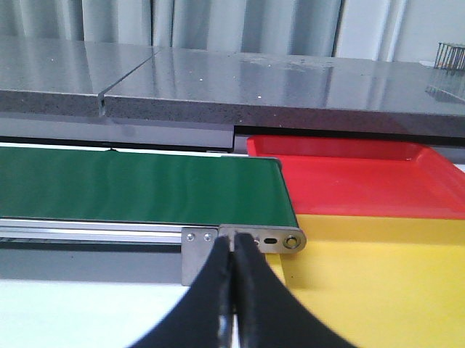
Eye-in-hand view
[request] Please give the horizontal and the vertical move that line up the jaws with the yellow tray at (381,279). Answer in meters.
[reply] 0.150 right, 0.167 down
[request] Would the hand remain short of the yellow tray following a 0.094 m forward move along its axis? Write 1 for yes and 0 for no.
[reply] 1
